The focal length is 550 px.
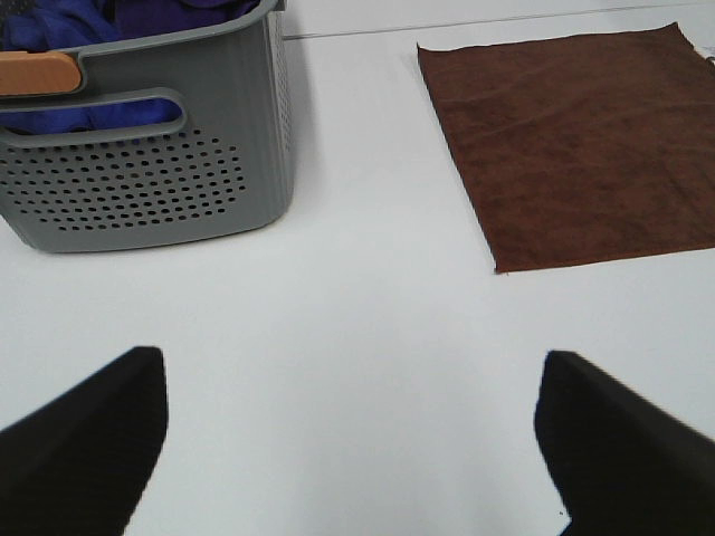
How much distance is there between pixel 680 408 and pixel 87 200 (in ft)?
1.465

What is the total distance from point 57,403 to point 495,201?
45.4 cm

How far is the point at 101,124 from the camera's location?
37.8 cm

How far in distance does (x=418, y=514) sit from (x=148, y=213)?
0.295m

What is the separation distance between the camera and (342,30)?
707 mm

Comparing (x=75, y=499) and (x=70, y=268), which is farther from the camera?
(x=70, y=268)

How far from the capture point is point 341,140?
0.567m

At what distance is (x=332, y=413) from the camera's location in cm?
37.8

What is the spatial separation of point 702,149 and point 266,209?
422 mm

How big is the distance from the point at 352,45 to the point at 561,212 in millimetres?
344

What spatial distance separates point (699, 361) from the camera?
0.397 m

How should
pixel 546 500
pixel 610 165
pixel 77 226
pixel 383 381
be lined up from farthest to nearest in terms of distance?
1. pixel 610 165
2. pixel 77 226
3. pixel 383 381
4. pixel 546 500

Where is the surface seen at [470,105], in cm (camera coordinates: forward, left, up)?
(59.7, -12.5, 14.9)

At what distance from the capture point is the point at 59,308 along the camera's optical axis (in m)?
0.440

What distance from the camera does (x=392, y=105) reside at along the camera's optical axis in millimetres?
602

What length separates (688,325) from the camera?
416mm

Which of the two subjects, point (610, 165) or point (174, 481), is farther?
point (610, 165)

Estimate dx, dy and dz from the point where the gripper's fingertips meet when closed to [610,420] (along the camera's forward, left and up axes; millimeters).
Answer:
(-28, -43, 2)

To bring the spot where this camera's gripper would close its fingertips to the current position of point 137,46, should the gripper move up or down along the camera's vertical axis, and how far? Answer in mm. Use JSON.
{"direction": "up", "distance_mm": 146}

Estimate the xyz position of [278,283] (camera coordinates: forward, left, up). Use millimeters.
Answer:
(451, 63, -32)

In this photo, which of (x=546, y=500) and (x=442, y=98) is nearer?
(x=546, y=500)

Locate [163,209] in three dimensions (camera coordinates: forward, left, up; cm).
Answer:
(44.0, 15.2, 2.7)

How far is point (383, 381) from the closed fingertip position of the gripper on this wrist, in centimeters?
28.0

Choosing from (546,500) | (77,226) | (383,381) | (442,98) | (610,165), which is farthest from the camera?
(442,98)

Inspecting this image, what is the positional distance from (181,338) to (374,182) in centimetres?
22.6

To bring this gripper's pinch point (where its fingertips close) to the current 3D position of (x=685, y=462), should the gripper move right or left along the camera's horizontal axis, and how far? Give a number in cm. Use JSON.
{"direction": "right", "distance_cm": 4.6}

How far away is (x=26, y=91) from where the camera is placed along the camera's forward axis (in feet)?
1.068
